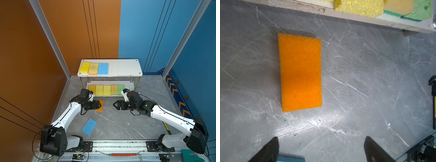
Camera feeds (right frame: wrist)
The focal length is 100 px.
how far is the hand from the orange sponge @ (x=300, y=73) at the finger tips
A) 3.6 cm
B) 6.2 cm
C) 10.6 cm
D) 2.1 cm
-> C
